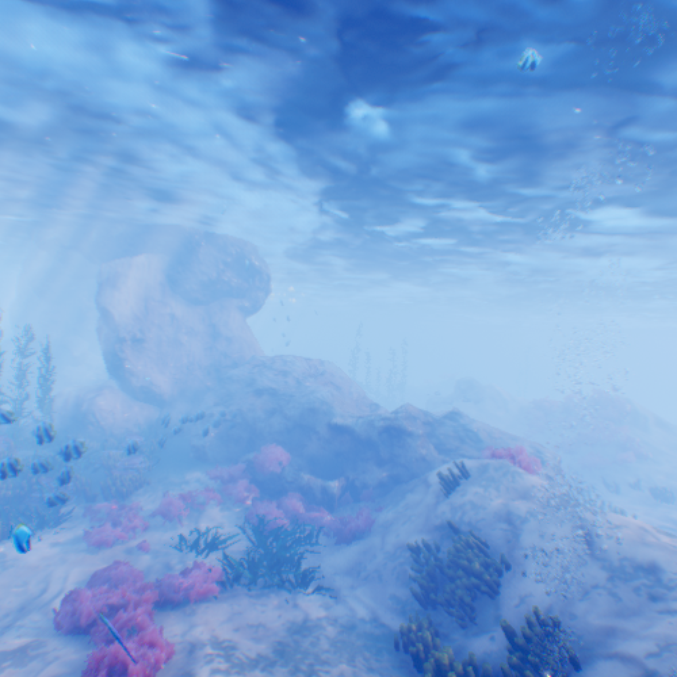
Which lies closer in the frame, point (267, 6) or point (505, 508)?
point (267, 6)

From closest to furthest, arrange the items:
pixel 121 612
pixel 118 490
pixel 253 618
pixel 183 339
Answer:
pixel 121 612, pixel 253 618, pixel 118 490, pixel 183 339

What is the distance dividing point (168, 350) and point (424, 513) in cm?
1747

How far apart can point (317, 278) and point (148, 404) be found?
23.3 meters

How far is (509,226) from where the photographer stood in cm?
2123

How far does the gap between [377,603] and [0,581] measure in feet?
30.6

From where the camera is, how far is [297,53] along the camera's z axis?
10105 millimetres

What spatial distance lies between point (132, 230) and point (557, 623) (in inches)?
1109

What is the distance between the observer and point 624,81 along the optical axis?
10.0 m

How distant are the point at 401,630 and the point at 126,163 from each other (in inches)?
713

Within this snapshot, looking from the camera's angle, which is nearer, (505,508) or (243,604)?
(243,604)

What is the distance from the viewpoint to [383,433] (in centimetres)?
1685

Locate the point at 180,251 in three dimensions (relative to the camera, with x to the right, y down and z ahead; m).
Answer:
(-9.38, -5.07, 26.36)

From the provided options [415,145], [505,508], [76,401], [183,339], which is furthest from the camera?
[183,339]

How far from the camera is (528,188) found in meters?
16.5

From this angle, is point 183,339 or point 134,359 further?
point 183,339

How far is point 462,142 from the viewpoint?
13454 mm

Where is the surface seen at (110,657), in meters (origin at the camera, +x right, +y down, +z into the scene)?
(-3.57, 5.00, 6.45)

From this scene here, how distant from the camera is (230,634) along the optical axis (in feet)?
27.8

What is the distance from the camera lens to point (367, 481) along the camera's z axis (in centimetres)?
1600

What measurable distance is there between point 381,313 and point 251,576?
6849 centimetres

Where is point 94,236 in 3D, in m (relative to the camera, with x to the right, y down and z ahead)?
(-15.56, -6.37, 28.38)

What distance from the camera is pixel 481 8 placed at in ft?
27.6
